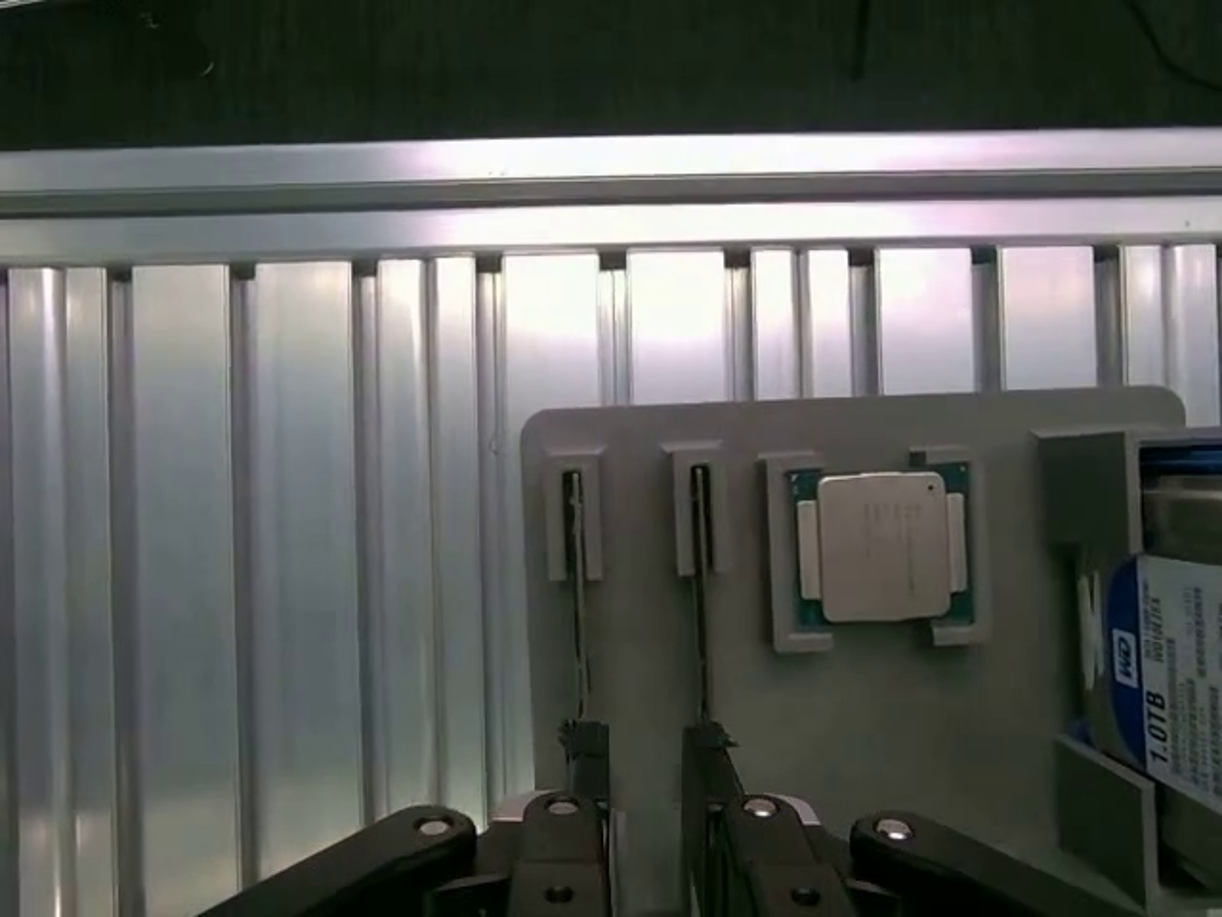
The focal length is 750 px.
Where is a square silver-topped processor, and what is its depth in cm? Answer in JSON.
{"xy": [884, 545], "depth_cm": 21.7}
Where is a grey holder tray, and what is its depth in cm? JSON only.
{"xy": [919, 717], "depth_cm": 23.0}
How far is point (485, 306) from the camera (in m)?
0.245
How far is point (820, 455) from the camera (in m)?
0.227
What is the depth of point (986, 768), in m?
0.230
